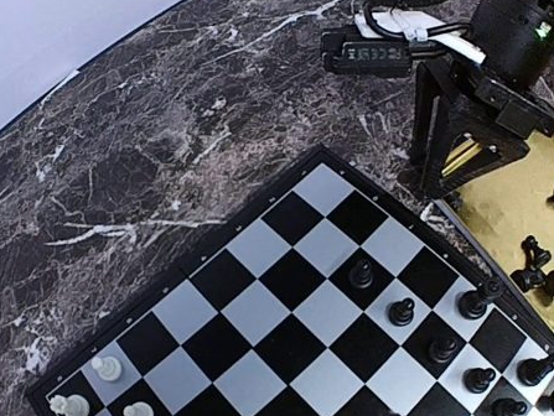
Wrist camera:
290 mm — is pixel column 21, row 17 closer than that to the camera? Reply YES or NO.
NO
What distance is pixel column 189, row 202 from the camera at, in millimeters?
approximately 322 mm
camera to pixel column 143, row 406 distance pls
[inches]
approximately 8.9 in
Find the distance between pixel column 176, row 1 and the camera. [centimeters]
approximately 49.8 cm
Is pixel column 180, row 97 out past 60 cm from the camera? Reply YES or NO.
NO
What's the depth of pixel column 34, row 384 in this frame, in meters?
approximately 0.237 m
